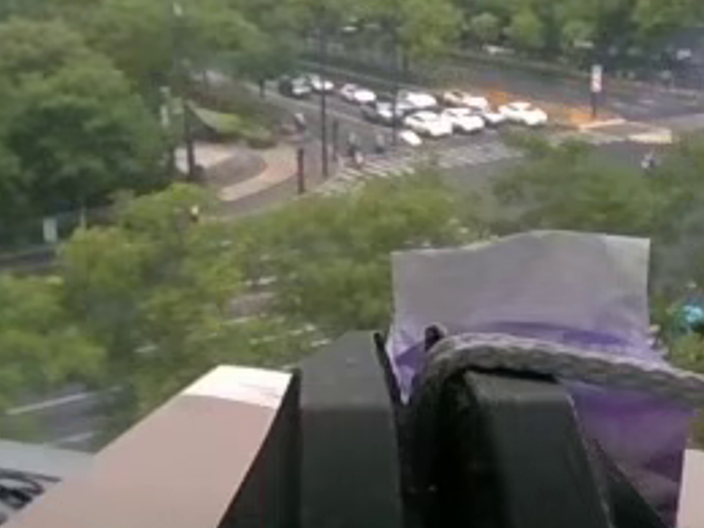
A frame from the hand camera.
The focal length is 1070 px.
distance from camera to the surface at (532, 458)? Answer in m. 0.073 meters
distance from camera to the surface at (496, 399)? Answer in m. 0.080 meters
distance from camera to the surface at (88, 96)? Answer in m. 0.936 meters
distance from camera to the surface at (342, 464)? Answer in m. 0.074 meters
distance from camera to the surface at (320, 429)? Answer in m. 0.078 meters
